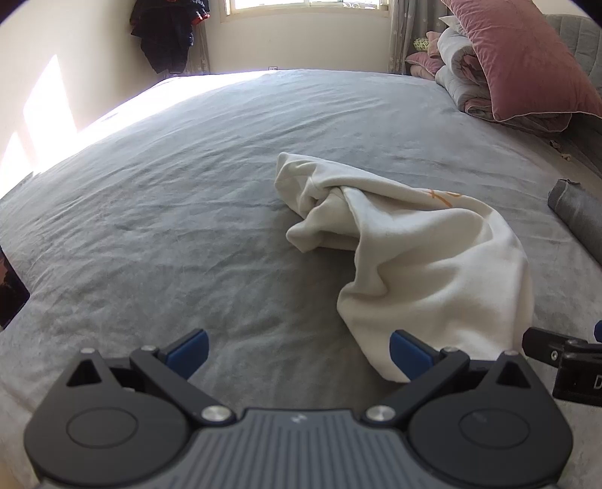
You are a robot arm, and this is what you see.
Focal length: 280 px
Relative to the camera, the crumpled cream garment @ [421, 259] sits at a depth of 20.1 cm.
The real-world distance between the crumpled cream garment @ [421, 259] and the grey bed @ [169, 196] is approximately 35.6 cm.
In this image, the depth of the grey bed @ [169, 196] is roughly 38.5 cm.
